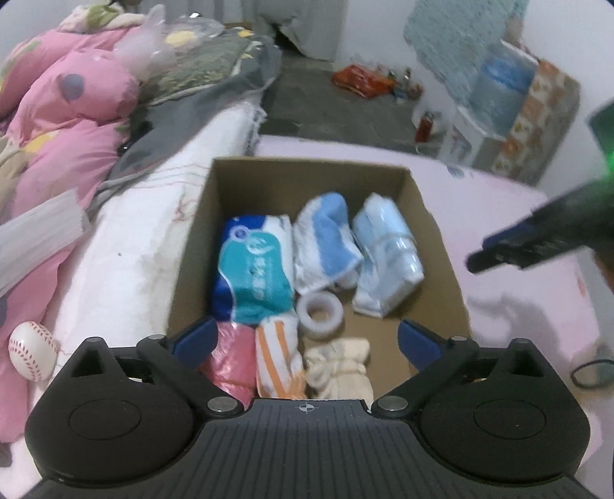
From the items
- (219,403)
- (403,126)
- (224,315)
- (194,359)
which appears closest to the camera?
(219,403)

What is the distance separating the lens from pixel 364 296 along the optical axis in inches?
11.44

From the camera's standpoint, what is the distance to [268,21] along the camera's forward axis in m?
2.15

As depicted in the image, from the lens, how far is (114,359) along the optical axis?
0.07 m

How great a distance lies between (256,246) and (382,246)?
0.401ft

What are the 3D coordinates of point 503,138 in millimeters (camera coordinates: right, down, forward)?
(787, -466, 898)

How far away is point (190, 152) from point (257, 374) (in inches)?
11.44

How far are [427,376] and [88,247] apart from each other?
0.35 metres

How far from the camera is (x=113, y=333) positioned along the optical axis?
191mm

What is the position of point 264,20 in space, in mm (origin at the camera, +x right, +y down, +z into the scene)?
(-433, -2306, 2126)

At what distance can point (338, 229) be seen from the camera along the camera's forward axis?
282mm

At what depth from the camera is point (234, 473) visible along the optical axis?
3.9 centimetres

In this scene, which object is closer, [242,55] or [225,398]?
[225,398]

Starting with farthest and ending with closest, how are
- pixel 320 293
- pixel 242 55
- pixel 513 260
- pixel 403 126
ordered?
pixel 403 126, pixel 242 55, pixel 320 293, pixel 513 260

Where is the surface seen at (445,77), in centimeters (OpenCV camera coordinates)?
(88.6, -114.1, 145.7)

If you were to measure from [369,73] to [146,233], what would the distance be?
2.12 m

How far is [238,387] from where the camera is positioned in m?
0.21

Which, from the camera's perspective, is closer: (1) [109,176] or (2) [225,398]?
(2) [225,398]

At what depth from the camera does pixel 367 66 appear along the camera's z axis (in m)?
1.98

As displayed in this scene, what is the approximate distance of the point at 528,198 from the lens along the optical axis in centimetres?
48.9

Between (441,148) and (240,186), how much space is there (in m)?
1.31

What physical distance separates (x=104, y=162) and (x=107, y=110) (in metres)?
0.15
